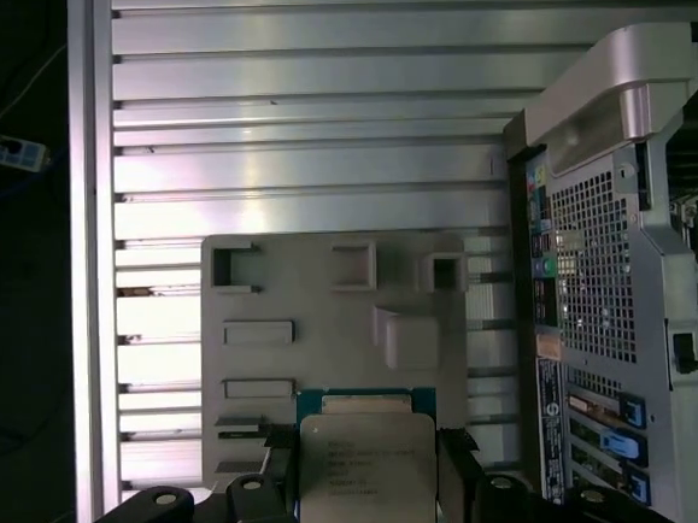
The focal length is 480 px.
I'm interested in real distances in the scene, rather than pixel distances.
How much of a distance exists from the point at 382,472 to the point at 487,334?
27.9cm

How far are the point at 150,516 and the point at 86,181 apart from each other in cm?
36.8

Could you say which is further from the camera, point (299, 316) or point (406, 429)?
point (299, 316)

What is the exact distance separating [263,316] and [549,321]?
0.730 feet

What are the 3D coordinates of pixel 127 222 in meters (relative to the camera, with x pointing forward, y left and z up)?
(0.392, 0.185, 0.033)

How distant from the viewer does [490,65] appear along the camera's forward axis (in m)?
0.41

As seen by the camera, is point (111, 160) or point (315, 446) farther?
point (111, 160)

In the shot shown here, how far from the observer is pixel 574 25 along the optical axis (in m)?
0.42

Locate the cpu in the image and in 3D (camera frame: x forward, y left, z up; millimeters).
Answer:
(362, 466), at (143, -4, -62)

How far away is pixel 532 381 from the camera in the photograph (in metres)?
0.38

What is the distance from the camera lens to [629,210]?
0.857 ft

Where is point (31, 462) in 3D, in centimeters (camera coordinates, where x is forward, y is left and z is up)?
(113.8, 77.9, -49.3)

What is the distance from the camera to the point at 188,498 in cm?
9.9

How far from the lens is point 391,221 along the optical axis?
1.318 feet

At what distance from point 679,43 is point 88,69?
0.42 m

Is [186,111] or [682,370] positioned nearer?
[682,370]

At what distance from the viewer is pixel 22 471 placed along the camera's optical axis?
113.7 cm

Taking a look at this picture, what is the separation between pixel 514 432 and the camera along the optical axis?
1.304ft
